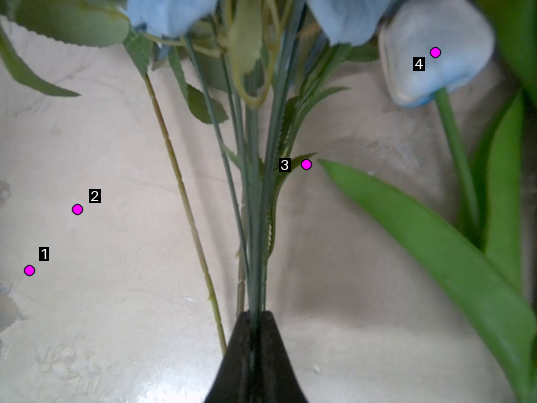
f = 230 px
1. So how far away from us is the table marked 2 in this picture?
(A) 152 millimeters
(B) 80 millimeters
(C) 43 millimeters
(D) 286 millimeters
A
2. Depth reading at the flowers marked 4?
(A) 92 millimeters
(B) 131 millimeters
A
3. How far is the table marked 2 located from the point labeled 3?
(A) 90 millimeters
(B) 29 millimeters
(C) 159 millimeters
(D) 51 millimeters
C
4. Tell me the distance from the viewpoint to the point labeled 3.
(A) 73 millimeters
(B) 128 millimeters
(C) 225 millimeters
B
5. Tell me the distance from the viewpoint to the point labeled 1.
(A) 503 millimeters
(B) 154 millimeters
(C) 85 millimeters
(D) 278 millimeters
B
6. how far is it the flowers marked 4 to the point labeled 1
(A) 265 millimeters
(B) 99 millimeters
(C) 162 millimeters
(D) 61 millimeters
A
